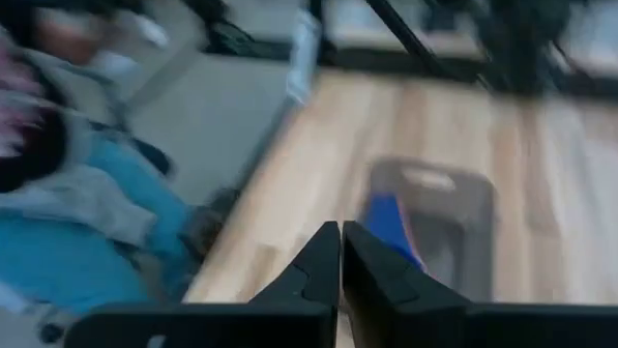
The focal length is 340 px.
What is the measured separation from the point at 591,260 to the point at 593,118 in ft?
0.891

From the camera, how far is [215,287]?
387 millimetres

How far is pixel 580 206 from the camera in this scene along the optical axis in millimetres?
423

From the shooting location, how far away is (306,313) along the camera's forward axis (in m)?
0.034

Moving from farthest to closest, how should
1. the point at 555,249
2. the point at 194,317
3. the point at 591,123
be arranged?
the point at 591,123 > the point at 555,249 > the point at 194,317

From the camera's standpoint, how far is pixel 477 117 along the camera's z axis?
0.549 m

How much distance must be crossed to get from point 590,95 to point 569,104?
0.041 meters

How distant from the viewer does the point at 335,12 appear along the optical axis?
2.624 feet

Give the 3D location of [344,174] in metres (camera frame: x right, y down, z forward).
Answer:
(0.051, 0.001, 0.489)

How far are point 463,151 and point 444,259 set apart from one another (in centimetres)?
18.7

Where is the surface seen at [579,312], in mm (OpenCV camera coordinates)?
(28, 15, 35)

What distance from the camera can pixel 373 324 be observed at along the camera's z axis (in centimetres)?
6.9

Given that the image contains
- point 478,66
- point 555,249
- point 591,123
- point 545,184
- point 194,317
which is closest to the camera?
point 194,317

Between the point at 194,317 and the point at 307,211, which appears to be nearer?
the point at 194,317

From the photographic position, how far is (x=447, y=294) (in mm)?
62

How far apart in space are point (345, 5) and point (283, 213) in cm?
60.5

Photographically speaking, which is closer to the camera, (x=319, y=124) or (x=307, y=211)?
(x=307, y=211)

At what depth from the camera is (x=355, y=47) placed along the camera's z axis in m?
0.680

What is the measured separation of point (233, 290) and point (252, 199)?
131 mm

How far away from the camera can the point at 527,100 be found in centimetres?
56.7

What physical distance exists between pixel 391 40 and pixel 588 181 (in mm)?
421

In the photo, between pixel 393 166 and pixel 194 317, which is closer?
pixel 194 317

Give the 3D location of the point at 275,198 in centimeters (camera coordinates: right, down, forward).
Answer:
(-4.6, 3.4, 46.8)
